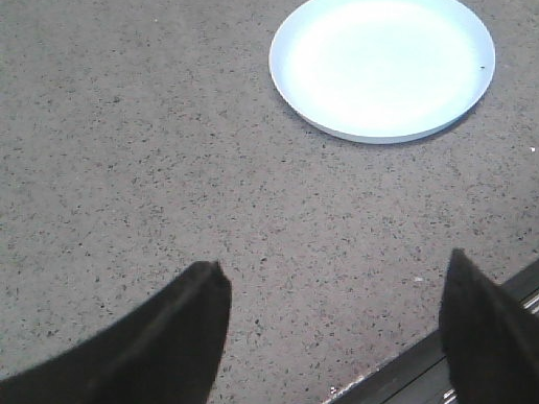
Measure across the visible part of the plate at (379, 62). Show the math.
Physical size: about 18.0 cm
Opposite edges: (270, 63), (494, 63)
Apparent size = 494 - 270 = 224 px
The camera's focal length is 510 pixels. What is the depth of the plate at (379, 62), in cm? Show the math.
Distance = focal length * physical size / apparent size = 510 * 18.0 / 224 = 41.0 cm
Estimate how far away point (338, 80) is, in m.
0.421
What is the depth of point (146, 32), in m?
0.475
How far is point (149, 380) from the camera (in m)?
0.082
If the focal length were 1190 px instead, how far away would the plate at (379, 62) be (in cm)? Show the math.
Distance = focal length * physical size / apparent size = 1190 * 18.0 / 224 = 95.6 cm
